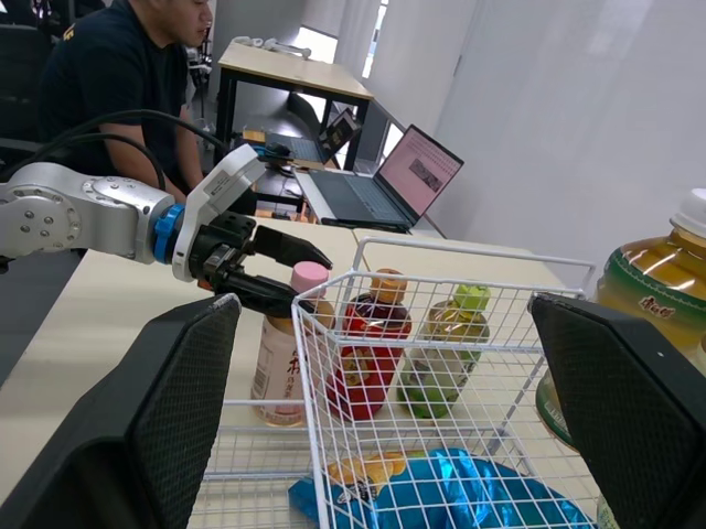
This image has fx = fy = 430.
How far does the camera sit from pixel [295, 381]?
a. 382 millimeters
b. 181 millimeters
a.
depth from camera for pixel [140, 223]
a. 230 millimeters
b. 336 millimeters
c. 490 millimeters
b.
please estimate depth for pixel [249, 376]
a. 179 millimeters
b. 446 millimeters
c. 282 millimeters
b.
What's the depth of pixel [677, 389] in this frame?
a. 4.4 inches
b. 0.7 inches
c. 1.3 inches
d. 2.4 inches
d.
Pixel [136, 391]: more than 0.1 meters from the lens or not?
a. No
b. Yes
a.
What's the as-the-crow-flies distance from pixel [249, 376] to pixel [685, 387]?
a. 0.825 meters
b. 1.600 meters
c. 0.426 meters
c.
